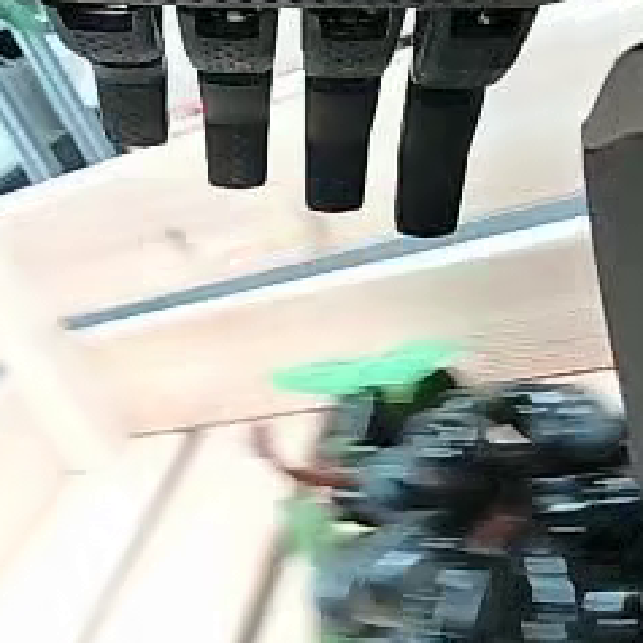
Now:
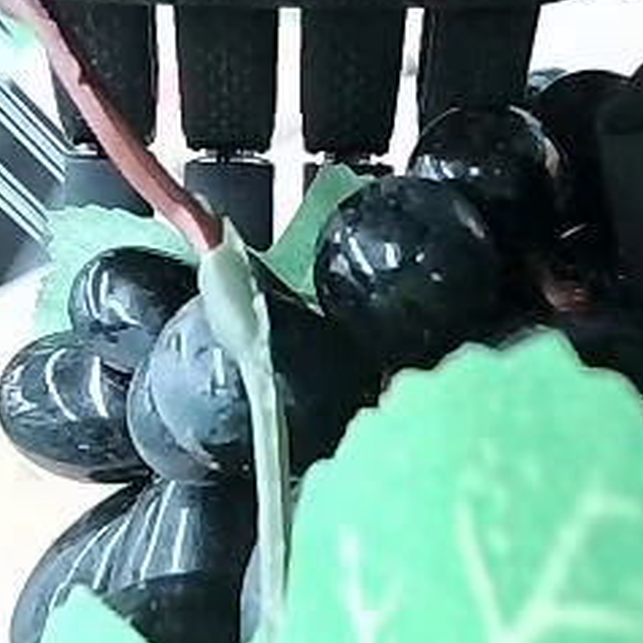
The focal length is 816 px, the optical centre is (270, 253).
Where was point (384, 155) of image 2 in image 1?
out of view
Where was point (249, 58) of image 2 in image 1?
on the gripper
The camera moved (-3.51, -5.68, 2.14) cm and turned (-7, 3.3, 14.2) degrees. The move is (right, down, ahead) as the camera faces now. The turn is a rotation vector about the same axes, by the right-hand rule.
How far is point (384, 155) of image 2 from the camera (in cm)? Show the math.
Match in image 1: out of view, so can't triangulate
Depth by eye: about 13.2 cm
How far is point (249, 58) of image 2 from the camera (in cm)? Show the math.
Match in image 1: it moves with the camera, so can't triangulate
Depth by eye: about 11.1 cm
